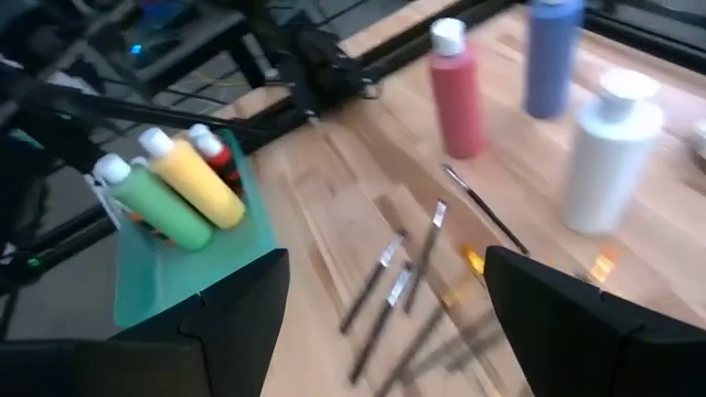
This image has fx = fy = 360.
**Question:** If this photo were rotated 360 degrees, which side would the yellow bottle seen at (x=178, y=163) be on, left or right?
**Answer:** left

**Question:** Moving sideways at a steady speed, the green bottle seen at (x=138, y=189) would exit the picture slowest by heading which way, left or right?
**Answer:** right

